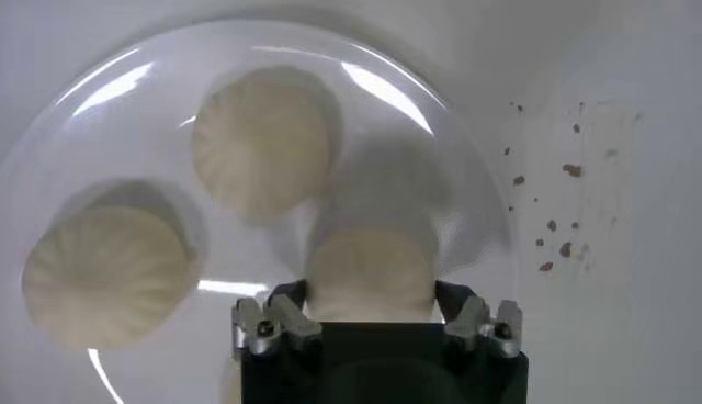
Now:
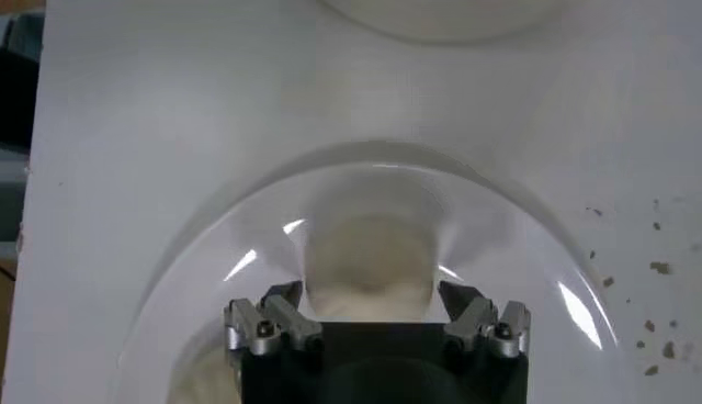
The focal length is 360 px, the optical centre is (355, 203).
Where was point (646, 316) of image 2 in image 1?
[550, 216]
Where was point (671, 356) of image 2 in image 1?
[568, 255]
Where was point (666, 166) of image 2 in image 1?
[596, 67]
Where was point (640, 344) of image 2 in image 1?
[539, 242]
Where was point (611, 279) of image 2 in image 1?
[522, 177]
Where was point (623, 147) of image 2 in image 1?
[555, 43]
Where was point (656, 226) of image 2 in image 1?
[575, 128]
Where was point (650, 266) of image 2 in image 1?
[563, 168]
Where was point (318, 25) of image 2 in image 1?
out of view
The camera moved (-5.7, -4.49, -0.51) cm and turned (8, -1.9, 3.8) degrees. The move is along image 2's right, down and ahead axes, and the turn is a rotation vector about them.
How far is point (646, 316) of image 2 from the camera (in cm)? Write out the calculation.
Same point in image 1: (550, 216)
Lens distortion: small
Without the rotation = (550, 216) rotated by (-8, 1.9, -3.8) degrees = (570, 254)
Disparity in x = 570 − 646 = -76 px
Pixels from centre = 570 − 355 = 215 px
Depth = (focal length × move right − pixels from centre × move ahead) / disparity = (360 × (-5.7) − 215 × (-0.51)) / (-76) = (-2052 − (-109.65)) / (-76) = -1942.35 / (-76) = 25.6 cm
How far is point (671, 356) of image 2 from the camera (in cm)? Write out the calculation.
Same point in image 1: (568, 255)
Lens distortion: small
Without the rotation = (568, 255) rotated by (-8, 1.9, -3.8) degrees = (596, 294)
Disparity in x = 596 − 671 = -75 px
Pixels from centre = 596 − 355 = 241 px
Depth = (focal length × move right − pixels from centre × move ahead) / disparity = (360 × (-5.7) − 241 × (-0.51)) / (-75) = (-2052 − (-122.91)) / (-75) = -1929.09 / (-75) = 25.7 cm
